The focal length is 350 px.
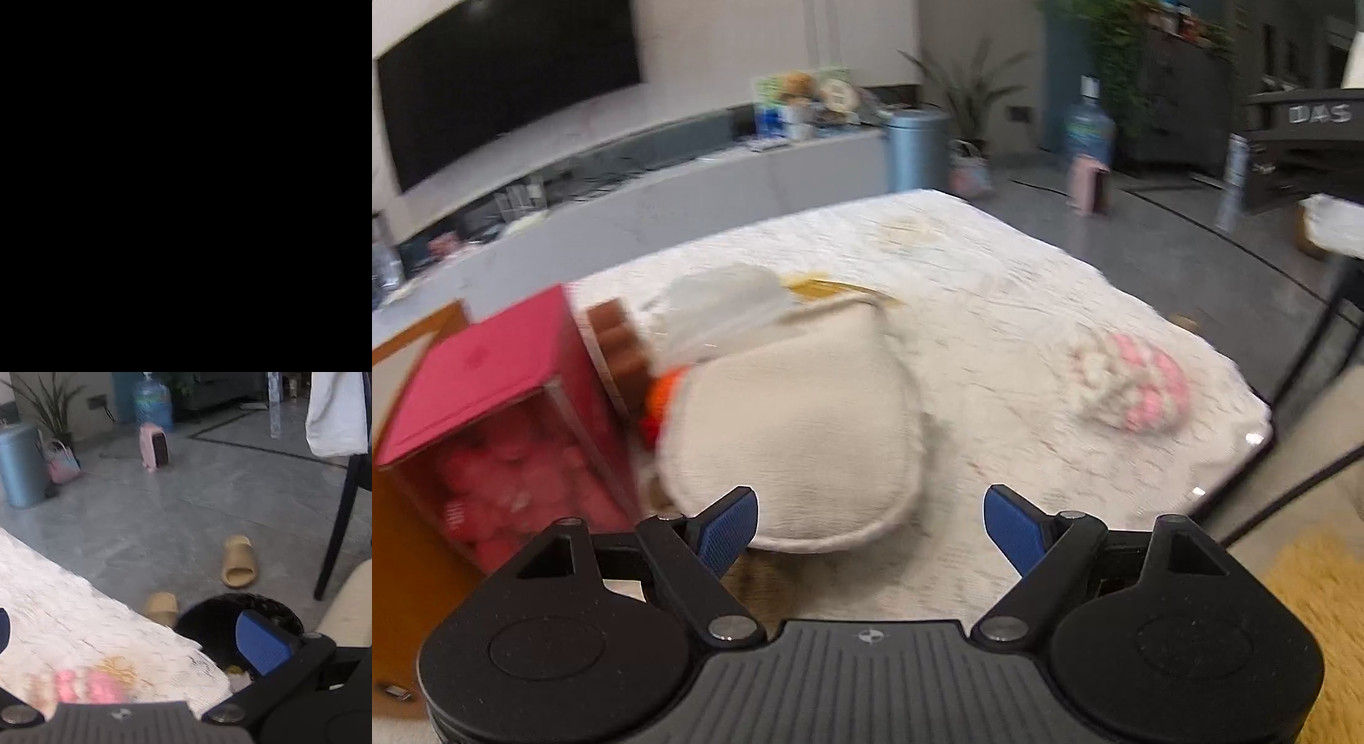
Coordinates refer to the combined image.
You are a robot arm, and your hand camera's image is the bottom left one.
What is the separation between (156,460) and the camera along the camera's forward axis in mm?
1791

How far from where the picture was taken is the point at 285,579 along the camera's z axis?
106.8 centimetres

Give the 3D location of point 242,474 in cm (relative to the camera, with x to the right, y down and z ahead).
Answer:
(29.4, -41.3, 174.8)

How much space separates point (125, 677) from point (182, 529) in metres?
1.035

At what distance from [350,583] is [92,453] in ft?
6.637

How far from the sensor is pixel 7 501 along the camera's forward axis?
5.385 feet

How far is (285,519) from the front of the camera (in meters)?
1.362

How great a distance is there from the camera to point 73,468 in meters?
1.790

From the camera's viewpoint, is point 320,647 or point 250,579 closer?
point 320,647

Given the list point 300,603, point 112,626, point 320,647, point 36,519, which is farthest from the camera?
point 36,519

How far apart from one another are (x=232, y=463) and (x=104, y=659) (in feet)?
5.547

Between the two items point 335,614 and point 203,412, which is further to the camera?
point 203,412

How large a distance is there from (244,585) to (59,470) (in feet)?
3.946

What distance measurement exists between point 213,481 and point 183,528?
0.451 metres

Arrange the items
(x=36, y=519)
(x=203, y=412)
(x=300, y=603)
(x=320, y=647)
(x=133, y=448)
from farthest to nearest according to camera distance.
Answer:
1. (x=203, y=412)
2. (x=133, y=448)
3. (x=36, y=519)
4. (x=300, y=603)
5. (x=320, y=647)

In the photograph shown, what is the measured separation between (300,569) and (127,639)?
84.8 cm

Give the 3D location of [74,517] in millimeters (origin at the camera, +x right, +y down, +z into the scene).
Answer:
(-476, -172, 1469)

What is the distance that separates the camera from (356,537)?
121.2 centimetres

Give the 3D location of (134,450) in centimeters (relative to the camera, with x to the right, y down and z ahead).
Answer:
(-31.8, -67.4, 214.6)

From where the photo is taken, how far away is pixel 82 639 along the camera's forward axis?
14.80 inches

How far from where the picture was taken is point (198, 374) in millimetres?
2456

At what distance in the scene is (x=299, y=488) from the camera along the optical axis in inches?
62.69

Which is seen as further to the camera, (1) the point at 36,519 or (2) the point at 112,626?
(1) the point at 36,519
